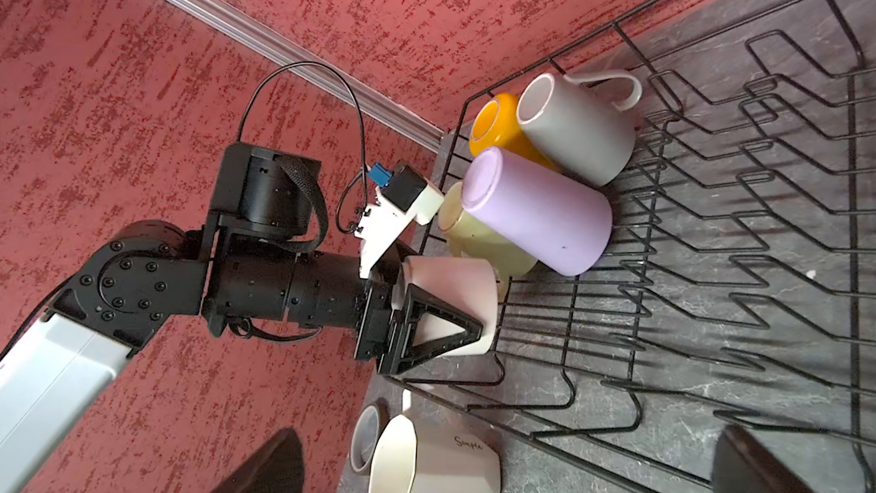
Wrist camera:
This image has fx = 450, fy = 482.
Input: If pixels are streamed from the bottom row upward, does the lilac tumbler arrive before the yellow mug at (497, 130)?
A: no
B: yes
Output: B
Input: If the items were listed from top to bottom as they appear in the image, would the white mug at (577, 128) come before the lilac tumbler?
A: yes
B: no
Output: A
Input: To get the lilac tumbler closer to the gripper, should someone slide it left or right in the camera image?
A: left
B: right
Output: A
